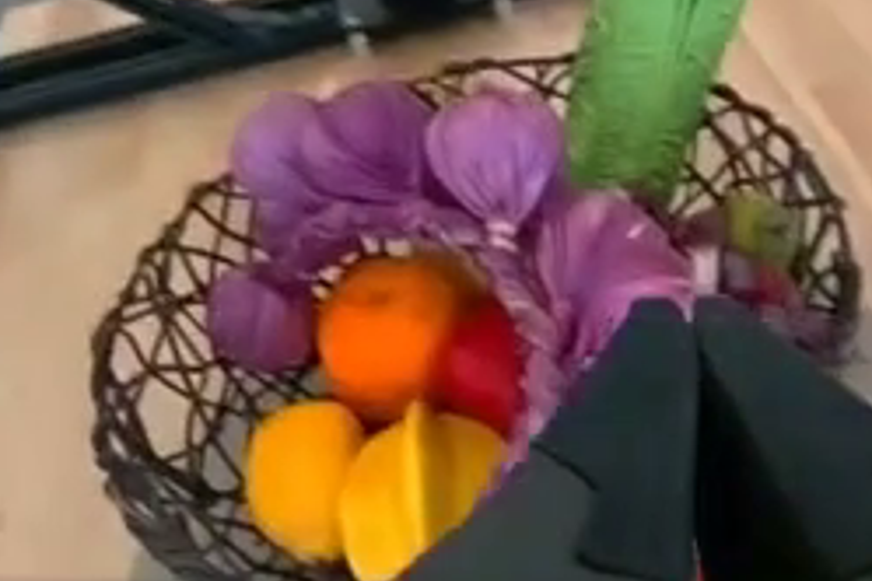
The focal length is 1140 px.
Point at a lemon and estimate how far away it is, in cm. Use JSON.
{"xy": [309, 442], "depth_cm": 47.9}
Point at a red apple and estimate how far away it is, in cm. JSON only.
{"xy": [481, 372], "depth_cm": 48.7}
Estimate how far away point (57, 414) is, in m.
0.594
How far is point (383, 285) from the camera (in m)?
0.529
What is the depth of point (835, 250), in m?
0.449
